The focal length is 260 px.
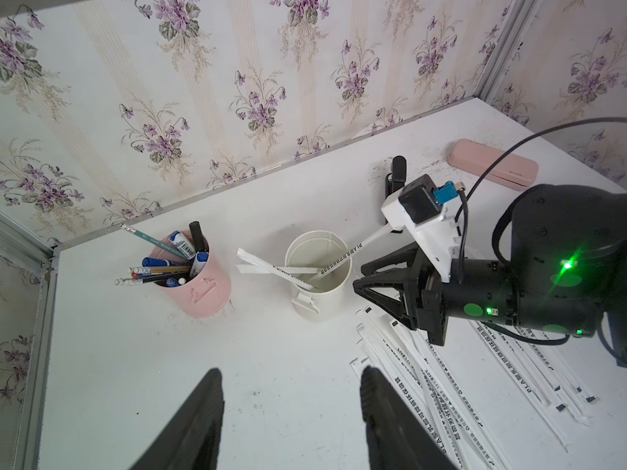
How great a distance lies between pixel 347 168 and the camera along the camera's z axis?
24.85 inches

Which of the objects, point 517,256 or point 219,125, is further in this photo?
point 219,125

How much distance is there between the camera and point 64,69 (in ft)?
1.22

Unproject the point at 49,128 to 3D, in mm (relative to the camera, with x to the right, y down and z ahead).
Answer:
(-437, -165, 408)

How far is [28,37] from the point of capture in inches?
13.08

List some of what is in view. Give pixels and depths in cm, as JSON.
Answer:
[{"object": "pink cup", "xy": [206, 284], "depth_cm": 37.9}, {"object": "storage container", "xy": [318, 304], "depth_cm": 37.0}]

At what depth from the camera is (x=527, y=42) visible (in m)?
0.69

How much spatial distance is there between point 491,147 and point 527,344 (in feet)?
1.30

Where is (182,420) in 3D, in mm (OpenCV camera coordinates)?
(-34, 45, 67)

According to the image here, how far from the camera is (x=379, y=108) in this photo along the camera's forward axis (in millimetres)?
702

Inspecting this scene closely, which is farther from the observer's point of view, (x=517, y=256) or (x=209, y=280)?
(x=209, y=280)

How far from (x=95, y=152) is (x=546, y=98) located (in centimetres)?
103.5

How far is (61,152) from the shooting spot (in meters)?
0.44

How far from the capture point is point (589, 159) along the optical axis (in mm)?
670

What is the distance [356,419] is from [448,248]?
0.833ft

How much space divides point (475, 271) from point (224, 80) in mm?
498

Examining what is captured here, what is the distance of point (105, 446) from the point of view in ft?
1.13
